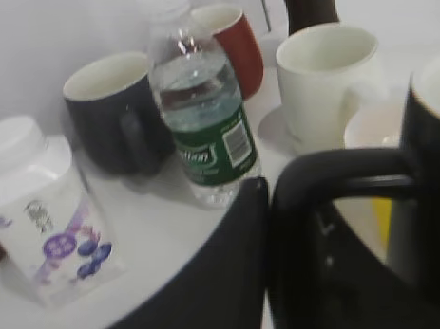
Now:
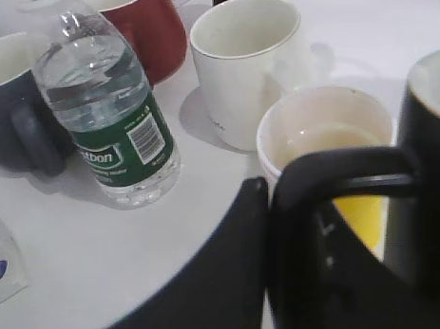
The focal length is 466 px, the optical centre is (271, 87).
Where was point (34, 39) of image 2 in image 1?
[154, 49]
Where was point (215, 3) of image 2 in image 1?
[292, 32]
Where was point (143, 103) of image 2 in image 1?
[236, 111]
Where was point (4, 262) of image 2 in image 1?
[110, 244]
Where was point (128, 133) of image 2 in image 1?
[223, 135]
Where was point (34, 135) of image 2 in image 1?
[138, 137]
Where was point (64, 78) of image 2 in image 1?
[175, 83]
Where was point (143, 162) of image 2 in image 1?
[233, 165]
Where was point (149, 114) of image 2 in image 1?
[240, 121]
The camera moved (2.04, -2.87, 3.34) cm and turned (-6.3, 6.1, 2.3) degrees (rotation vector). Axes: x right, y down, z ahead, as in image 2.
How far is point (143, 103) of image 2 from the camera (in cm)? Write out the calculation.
Match in image 1: (236, 111)
Lens distortion: small
Without the rotation = (236, 111) rotated by (6.3, -6.1, -2.3) degrees = (185, 62)
Disparity in x = 185 - 143 = 42 px
Pixels from centre = 185 - 271 = -86 px
Depth = (focal length * move right - pixels from centre * move ahead) / disparity = (466 * 2.04 - (-86) * 3.34) / 42 = (950.64 - (-287.24)) / 42 = 1237.88 / 42 = 29.5 cm
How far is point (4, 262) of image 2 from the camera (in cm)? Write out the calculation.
Match in image 1: (110, 244)
Lens distortion: small
Without the rotation = (110, 244) rotated by (6.3, -6.1, -2.3) degrees = (64, 201)
Disparity in y = 201 - 262 = -61 px
Pixels from centre = 201 - 87 = 114 px
Depth = (focal length * move down - pixels from centre * move ahead) / disparity = (466 * (-2.87) - 114 * 3.34) / (-61) = (-1337.42 - 380.76) / (-61) = -1718.18 / (-61) = 28.2 cm
